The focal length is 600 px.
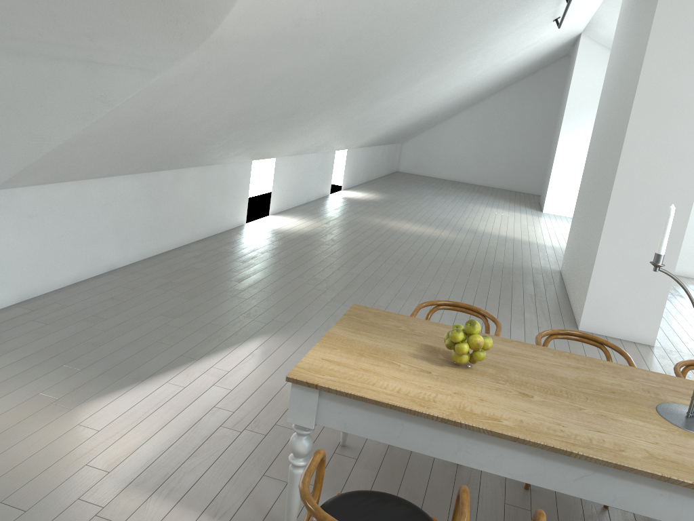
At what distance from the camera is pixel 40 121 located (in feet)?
13.1

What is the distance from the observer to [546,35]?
11.0 m

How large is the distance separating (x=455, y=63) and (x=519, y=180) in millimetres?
10178

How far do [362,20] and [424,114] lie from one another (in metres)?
9.67

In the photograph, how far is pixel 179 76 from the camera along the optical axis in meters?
3.87

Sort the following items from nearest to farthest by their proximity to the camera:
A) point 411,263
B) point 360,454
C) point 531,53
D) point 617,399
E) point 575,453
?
point 575,453
point 617,399
point 360,454
point 411,263
point 531,53

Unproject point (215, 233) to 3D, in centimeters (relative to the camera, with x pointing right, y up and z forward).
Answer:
(-169, 12, 769)

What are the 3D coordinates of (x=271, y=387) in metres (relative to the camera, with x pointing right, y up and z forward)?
(-0.49, -0.94, 3.89)

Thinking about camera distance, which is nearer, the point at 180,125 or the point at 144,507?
the point at 144,507

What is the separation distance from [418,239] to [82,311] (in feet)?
18.3

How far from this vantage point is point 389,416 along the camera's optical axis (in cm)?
227

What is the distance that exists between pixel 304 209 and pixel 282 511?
7.75m

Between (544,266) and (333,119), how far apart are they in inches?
144

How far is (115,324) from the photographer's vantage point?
452 cm

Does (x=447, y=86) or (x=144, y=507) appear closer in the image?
(x=144, y=507)

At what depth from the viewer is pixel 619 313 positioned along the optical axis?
585cm

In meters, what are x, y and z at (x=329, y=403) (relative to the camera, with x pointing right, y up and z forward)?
(-0.07, -0.62, 2.33)

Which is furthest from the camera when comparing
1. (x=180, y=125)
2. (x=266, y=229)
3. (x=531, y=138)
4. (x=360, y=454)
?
(x=531, y=138)

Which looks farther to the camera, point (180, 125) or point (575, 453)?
point (180, 125)

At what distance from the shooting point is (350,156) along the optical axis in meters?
13.4

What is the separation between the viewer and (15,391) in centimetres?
342

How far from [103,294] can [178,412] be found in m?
2.05

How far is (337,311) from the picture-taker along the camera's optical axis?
549 centimetres
